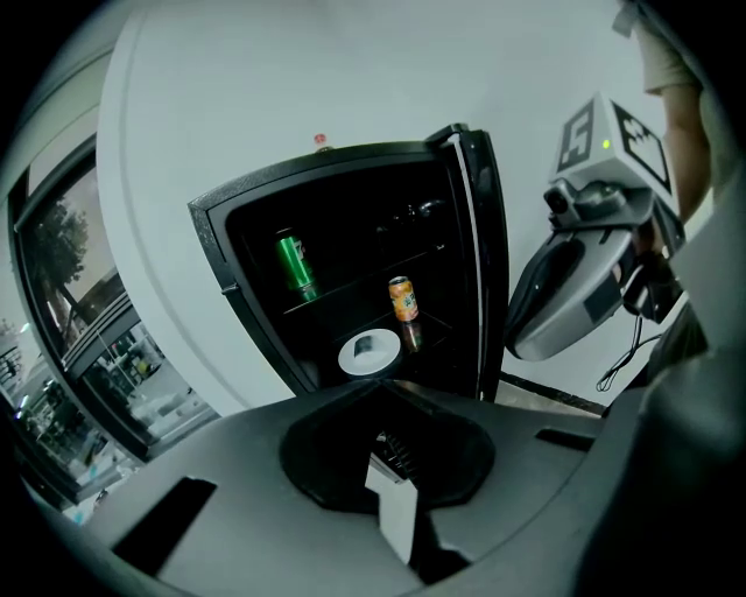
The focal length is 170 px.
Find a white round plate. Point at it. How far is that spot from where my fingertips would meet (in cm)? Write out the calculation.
Where the fingertips would meet: pixel (388, 378), depth ≈ 11.0 cm
White round plate: pixel (370, 352), depth ≈ 38.0 cm
Forward = object depth − fingertip depth = 38.0 − 11.0 = 27.0 cm
Right of the fingertips ≈ -2.1 cm
Down from the fingertips ≈ 7.0 cm
Straight-line distance = √(forward² + right² + down²) = √(27.0² + (-2.1)² + 7.0²) = 28.0 cm
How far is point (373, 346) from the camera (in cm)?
39.3
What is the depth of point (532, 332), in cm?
8.4
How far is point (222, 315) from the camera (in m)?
0.402
